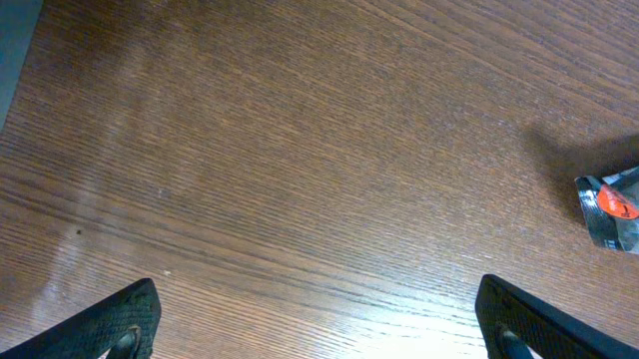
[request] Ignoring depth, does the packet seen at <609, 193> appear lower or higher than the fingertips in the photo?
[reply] Higher.
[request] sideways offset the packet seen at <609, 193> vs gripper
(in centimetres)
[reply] 16.6 centimeters right.
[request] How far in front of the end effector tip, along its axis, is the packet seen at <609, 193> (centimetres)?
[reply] About 9.1 centimeters.
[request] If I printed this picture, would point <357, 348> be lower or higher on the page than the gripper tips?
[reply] Lower.
